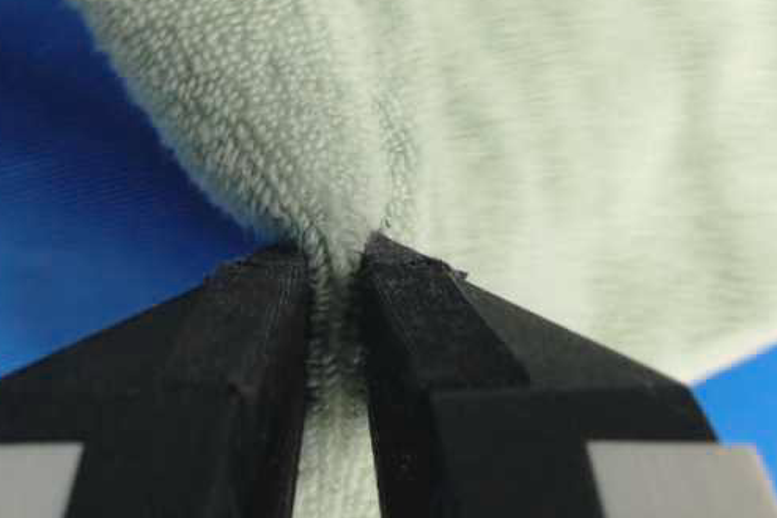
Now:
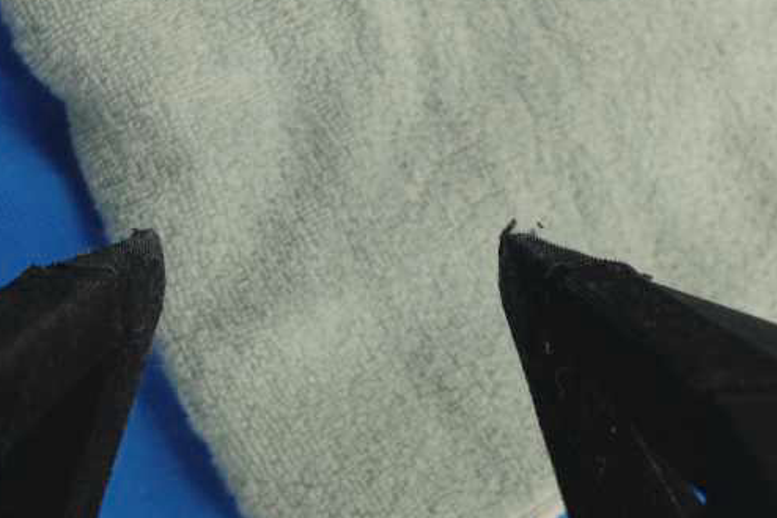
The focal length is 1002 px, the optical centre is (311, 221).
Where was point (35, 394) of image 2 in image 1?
on the gripper
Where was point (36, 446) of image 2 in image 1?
on the gripper
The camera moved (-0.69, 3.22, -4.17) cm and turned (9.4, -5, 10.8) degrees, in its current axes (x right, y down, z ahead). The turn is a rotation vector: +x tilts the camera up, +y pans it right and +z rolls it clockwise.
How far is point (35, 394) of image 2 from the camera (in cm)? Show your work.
Same point in image 1: it moves with the camera, so can't triangulate
Depth by eye ~ 10.4 cm
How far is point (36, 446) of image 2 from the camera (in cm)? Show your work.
Same point in image 1: it moves with the camera, so can't triangulate
Depth by eye ~ 13.0 cm
